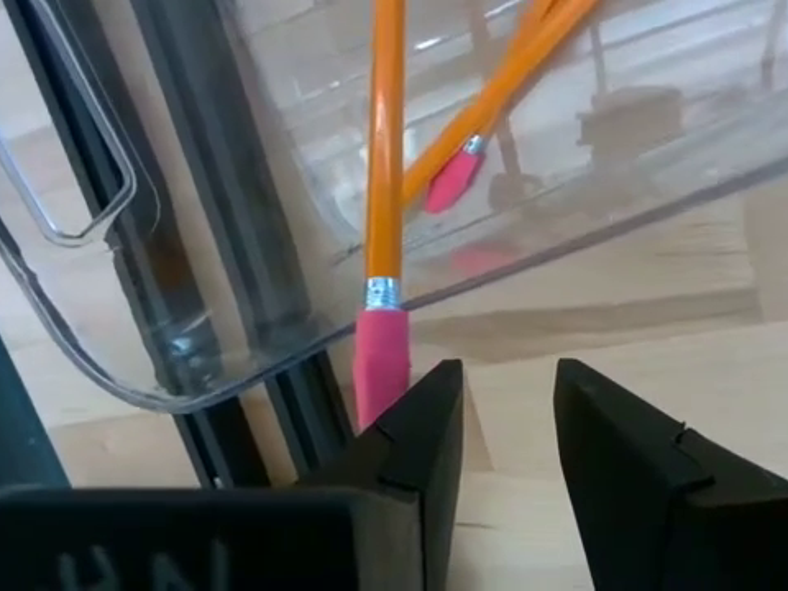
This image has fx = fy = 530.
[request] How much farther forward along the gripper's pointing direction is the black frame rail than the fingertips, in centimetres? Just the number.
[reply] 10.4
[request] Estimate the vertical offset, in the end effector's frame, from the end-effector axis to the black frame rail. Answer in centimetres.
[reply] 0.5 up
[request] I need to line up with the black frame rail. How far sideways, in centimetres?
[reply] 9.5 left
